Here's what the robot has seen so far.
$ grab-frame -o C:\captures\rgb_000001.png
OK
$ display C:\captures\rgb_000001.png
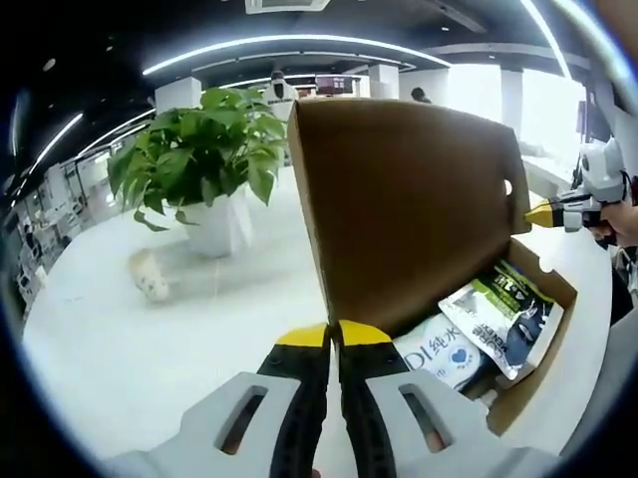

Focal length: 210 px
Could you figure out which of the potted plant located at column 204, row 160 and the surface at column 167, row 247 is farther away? The surface at column 167, row 247
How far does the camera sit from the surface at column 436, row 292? 175 millimeters
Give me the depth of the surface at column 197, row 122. 227 millimeters
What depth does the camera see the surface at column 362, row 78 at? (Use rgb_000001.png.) 5484 millimeters
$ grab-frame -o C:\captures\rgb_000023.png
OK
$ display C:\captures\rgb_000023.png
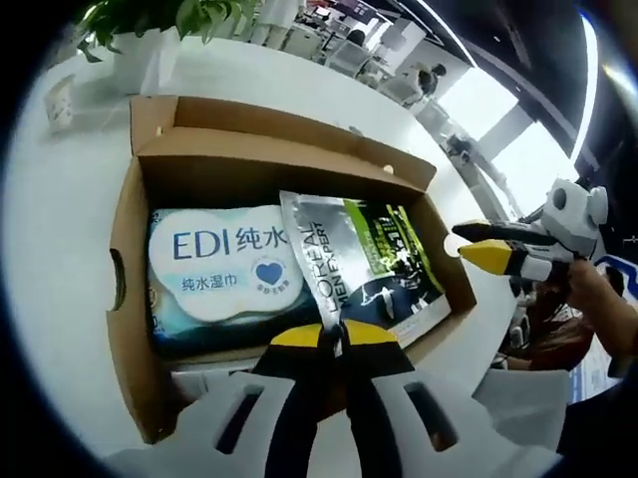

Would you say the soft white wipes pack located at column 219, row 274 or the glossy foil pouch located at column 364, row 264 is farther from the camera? The glossy foil pouch
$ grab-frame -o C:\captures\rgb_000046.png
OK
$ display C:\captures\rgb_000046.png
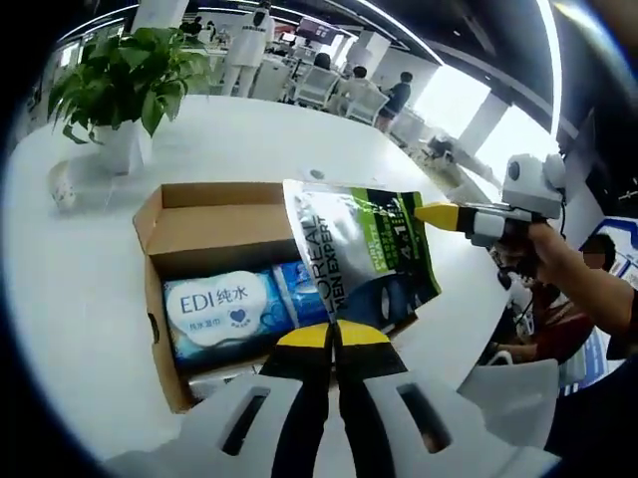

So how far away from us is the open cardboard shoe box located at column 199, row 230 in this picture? 226 millimeters
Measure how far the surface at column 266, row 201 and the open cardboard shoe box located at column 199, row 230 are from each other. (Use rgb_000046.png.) 162 millimeters
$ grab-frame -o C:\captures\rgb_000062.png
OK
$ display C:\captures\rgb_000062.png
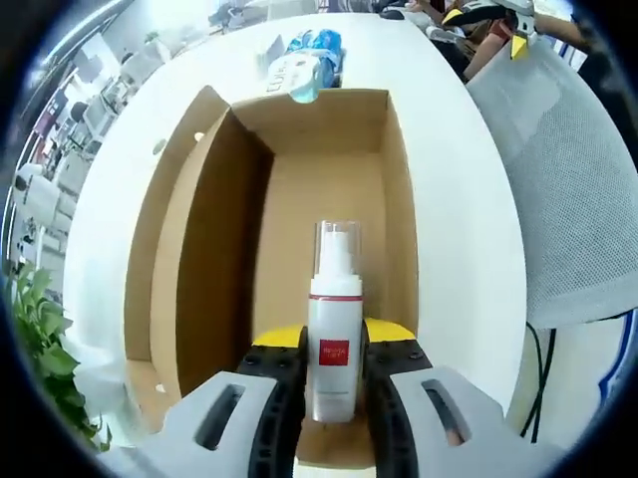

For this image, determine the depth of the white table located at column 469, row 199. 209 millimeters
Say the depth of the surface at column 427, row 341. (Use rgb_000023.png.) 144 millimeters
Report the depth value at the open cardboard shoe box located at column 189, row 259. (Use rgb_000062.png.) 129 millimeters
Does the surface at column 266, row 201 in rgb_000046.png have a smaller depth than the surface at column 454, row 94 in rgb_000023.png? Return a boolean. True
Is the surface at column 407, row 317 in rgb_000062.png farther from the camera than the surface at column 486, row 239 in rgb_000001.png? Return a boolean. False
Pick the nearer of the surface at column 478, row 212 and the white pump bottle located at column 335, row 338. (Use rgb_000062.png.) The white pump bottle located at column 335, row 338
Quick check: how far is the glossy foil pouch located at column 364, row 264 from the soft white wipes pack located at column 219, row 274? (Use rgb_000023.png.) 105 millimeters
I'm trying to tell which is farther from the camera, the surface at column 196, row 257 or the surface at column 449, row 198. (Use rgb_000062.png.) The surface at column 449, row 198
